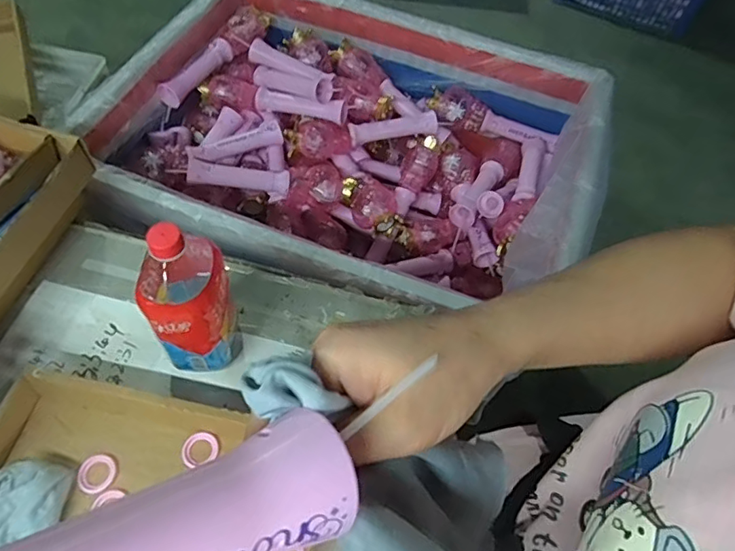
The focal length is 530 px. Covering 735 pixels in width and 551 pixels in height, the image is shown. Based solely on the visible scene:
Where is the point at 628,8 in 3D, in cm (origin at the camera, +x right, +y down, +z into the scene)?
(114.0, -116.9, 226.3)

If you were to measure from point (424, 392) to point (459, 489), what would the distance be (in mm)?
73

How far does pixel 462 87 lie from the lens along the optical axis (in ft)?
3.764

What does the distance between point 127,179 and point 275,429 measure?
0.709 meters

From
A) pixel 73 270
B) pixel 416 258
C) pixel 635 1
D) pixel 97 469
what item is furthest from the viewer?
pixel 635 1

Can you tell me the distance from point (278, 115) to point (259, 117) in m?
0.040

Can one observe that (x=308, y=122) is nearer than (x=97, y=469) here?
No

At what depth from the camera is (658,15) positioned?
87.51 inches

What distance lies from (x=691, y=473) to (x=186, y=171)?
89.8 centimetres

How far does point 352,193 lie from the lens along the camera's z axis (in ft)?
3.405

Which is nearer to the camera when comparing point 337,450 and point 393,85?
point 337,450

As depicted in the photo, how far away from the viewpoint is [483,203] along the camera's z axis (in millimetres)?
1011

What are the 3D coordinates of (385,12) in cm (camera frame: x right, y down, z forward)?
(3.8, -55.0, 107.9)

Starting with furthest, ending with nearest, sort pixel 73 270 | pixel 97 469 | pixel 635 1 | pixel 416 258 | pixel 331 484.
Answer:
pixel 635 1 → pixel 416 258 → pixel 73 270 → pixel 97 469 → pixel 331 484

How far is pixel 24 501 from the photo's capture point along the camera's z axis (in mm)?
513

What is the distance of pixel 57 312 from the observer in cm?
66.3

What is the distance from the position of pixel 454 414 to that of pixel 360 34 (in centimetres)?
109.2

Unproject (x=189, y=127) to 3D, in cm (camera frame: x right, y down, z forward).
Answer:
(-37.2, -30.9, 108.5)

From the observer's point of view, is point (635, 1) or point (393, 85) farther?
point (635, 1)

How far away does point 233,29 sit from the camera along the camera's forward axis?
1090 millimetres

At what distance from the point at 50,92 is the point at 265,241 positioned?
674 mm

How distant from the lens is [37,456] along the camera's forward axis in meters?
0.565

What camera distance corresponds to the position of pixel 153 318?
0.511 meters
